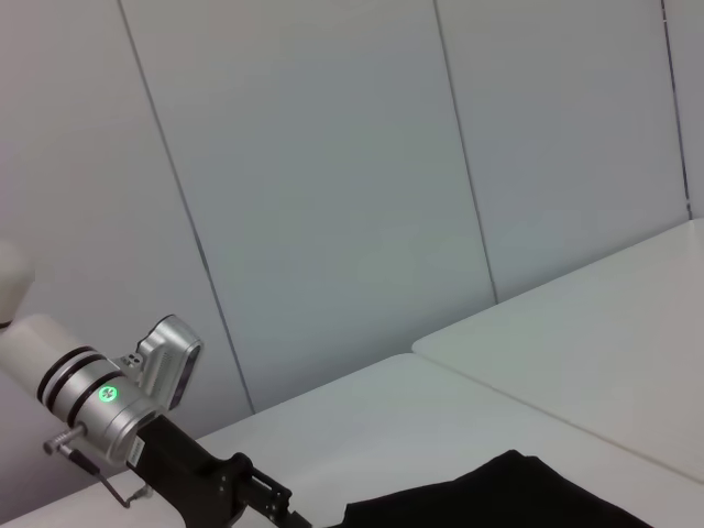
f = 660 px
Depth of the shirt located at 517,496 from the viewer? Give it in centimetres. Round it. 54 centimetres
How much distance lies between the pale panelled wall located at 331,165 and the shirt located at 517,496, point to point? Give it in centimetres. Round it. 50 centimetres
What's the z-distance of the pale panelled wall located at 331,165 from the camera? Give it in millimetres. 886 millimetres
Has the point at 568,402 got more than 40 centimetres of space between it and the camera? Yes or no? Yes
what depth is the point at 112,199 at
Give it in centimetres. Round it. 80 centimetres
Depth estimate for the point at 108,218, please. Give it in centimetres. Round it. 80 centimetres
